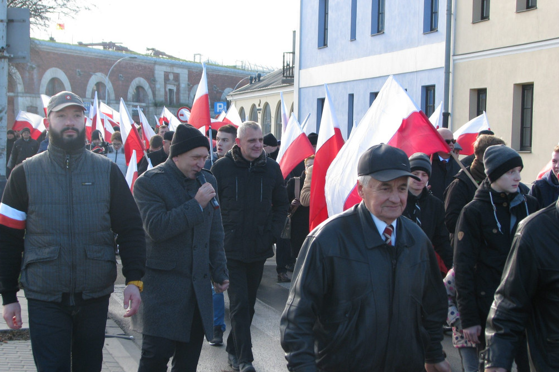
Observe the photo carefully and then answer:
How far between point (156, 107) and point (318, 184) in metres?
55.8

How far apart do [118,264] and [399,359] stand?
333 inches

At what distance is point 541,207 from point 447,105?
13.8 meters

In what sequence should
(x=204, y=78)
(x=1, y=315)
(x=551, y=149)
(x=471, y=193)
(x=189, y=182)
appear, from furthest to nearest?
(x=551, y=149), (x=204, y=78), (x=1, y=315), (x=471, y=193), (x=189, y=182)

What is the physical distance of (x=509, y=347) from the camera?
293 centimetres

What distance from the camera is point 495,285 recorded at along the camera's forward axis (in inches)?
167

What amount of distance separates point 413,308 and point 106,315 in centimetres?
189

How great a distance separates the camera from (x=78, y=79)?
53386mm

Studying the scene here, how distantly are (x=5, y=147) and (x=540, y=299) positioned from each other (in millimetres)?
8352

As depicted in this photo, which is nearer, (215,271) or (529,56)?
(215,271)

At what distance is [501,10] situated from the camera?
17.3m

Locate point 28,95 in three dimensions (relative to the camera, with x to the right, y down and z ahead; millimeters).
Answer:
(-18478, -6651, 48016)

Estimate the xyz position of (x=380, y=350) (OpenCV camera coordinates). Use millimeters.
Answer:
(430, 703, 2776)

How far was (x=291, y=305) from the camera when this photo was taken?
111 inches

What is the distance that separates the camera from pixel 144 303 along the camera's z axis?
13.7 ft

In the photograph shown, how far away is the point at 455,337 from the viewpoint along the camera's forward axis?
4567 millimetres

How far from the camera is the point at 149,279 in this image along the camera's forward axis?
4217 mm

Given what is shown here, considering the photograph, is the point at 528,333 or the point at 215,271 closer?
the point at 528,333

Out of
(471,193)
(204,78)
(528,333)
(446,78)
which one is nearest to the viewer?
(528,333)

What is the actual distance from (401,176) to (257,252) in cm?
291

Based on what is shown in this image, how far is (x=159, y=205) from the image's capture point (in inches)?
167

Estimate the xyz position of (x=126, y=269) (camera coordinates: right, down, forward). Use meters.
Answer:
(-0.91, 0.50, 3.87)

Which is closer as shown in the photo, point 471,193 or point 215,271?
point 215,271
